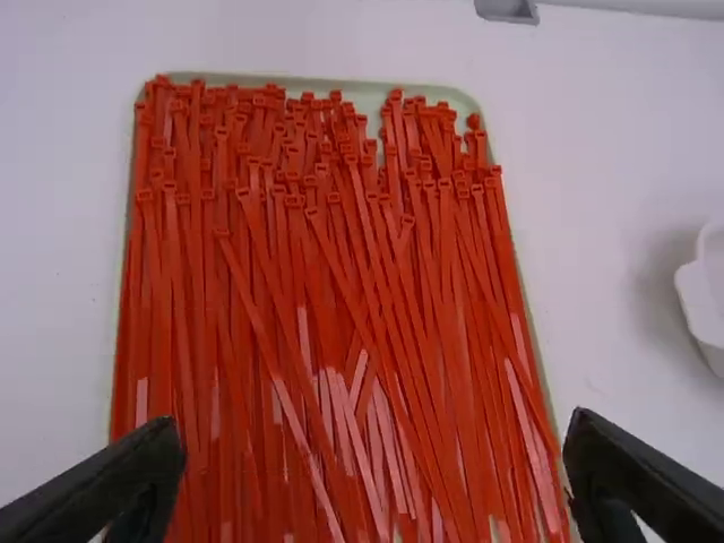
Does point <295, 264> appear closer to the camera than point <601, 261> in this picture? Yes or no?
Yes.
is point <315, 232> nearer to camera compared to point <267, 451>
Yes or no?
No.
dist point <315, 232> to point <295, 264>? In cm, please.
2.6 cm.
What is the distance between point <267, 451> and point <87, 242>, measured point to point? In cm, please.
16.7 cm.
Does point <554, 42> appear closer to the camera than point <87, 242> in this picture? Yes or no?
No.
